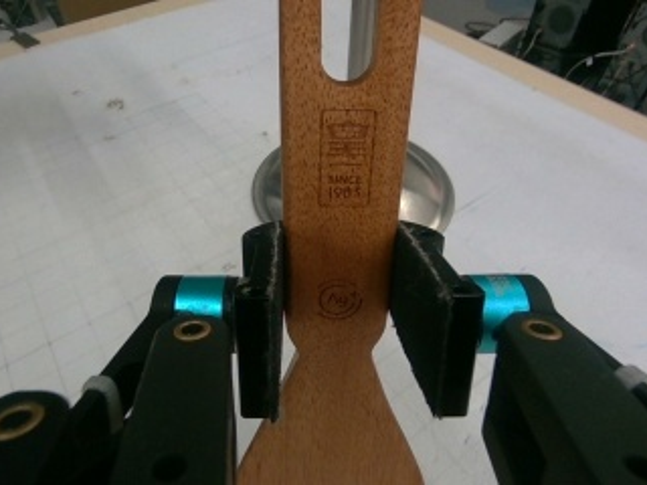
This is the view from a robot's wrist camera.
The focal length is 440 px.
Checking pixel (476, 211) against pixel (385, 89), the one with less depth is pixel (385, 89).
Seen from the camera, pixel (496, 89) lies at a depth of 43 centimeters.
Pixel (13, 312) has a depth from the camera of 25 centimeters.
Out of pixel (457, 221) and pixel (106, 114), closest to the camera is pixel (457, 221).
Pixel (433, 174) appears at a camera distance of 33 centimeters.
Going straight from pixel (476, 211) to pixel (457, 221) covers 2 centimeters.
